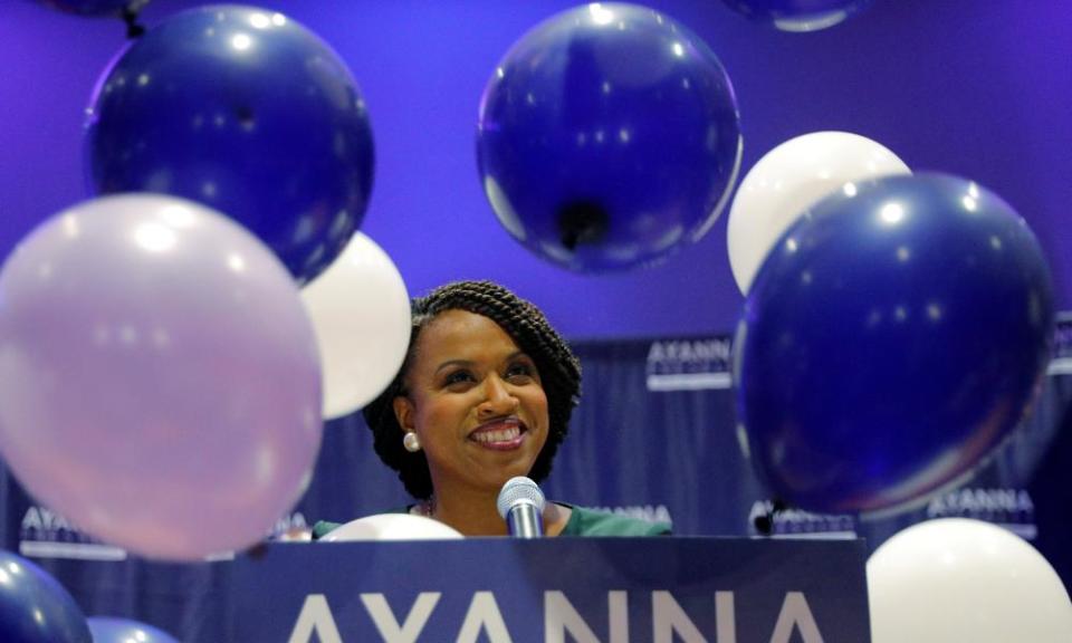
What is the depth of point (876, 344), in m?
2.545
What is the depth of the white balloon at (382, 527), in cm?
299.9
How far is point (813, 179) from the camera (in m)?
3.222
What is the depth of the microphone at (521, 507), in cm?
305.6
